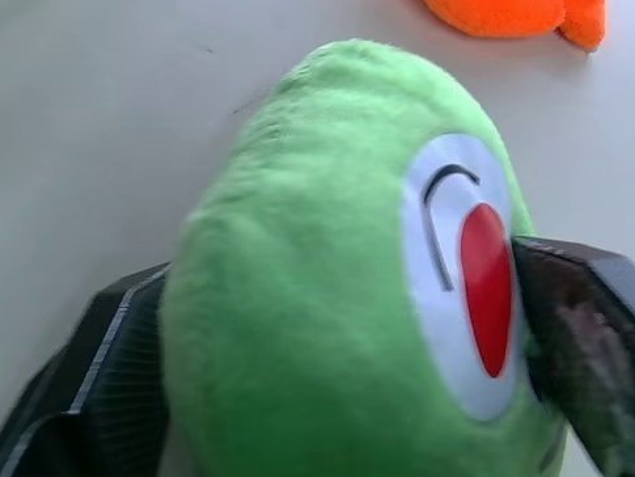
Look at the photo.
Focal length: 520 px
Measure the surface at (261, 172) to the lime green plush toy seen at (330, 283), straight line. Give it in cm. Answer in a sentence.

Going straight from the surface at (261, 172) to the lime green plush toy seen at (330, 283) covers 2.1 centimeters.

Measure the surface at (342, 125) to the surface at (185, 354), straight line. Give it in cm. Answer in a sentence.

Going straight from the surface at (342, 125) to the surface at (185, 354) covers 4.4 centimeters.

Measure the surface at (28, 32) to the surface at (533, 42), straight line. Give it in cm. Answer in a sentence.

Going straight from the surface at (28, 32) to the surface at (533, 42) covers 15.8 centimeters.

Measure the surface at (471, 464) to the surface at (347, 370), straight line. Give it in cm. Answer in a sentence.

Going straight from the surface at (471, 464) to the surface at (347, 370) covers 2.5 centimeters.

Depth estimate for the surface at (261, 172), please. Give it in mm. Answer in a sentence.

The surface at (261, 172) is at a depth of 77 millimeters.

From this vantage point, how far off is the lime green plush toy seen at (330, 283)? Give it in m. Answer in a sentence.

The lime green plush toy seen at (330, 283) has a depth from the camera of 0.068 meters.

